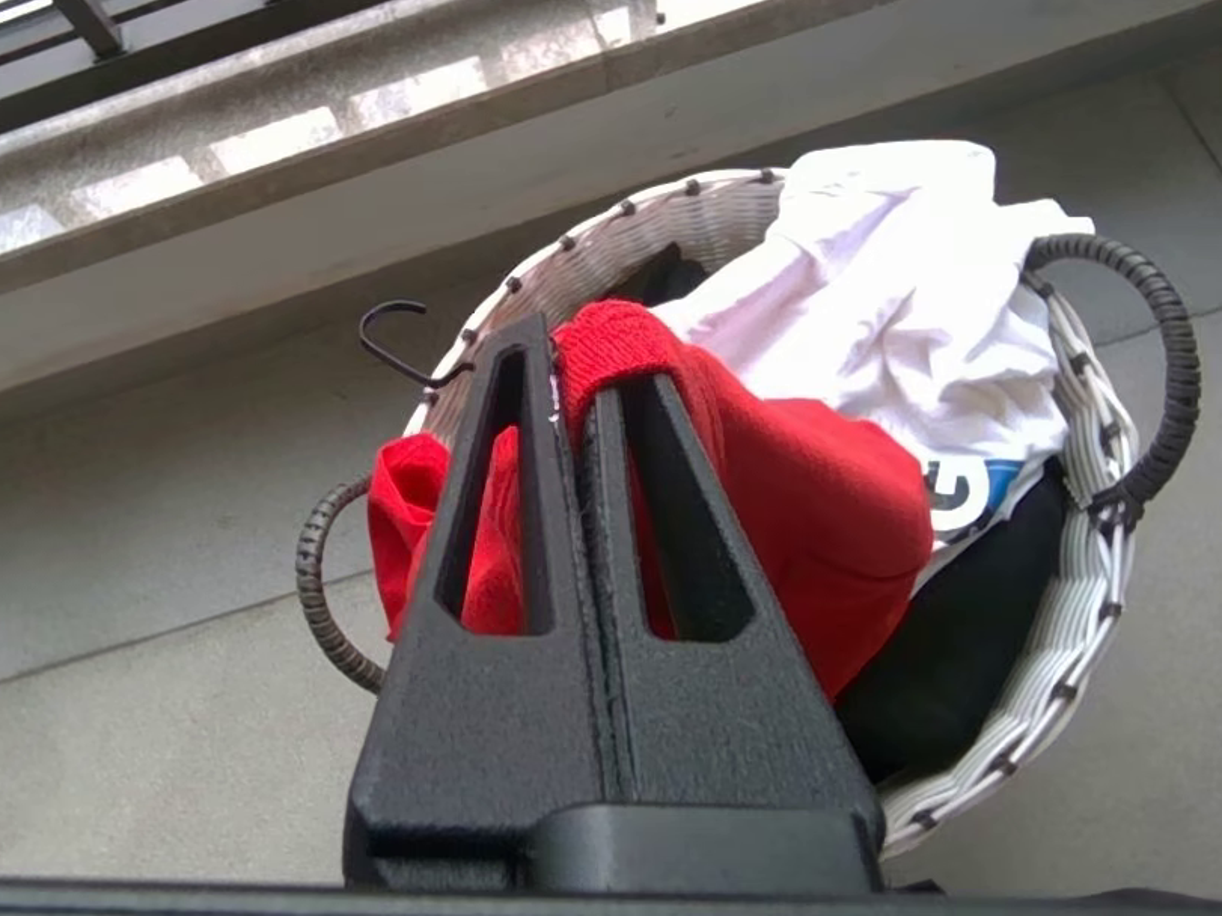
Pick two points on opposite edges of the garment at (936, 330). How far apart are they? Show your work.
Physical size ≈ 19.1 cm
Edge pixels: (785, 181), (1057, 450)
Apparent size = √((1057 − 785)² + (450 − 181)²) = 383 px
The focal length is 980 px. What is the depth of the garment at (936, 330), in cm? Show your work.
Depth = focal length × physical size ÷ apparent size = 980 × 19.1 ÷ 383 = 48.9 cm
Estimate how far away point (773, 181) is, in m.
0.545
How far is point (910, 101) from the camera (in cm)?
83.8
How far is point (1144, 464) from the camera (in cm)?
42.9
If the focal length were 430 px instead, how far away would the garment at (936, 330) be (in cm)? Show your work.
Depth = focal length × physical size ÷ apparent size = 430 × 19.1 ÷ 383 = 21.4 cm
